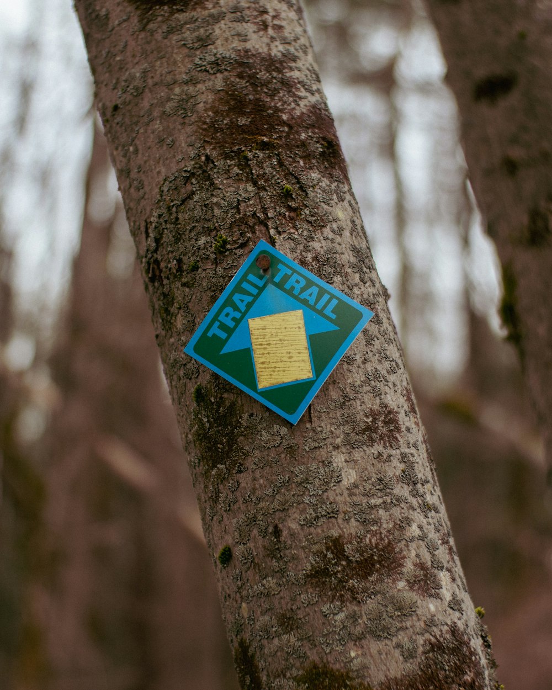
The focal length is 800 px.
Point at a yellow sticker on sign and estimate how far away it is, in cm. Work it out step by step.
Position in the image: (280, 348)
Endpoints: (276, 314), (283, 383)
Size in the image = sqrt((283 - 276)**2 + (383 - 314)**2) = 69 px
Actual size ~ 5.2 cm
Depth = focal length * actual size / size in the image = 800 * 5.2 / 69 = 60.3 cm
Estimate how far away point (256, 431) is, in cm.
58.6
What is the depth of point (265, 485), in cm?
57.7
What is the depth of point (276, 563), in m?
0.57
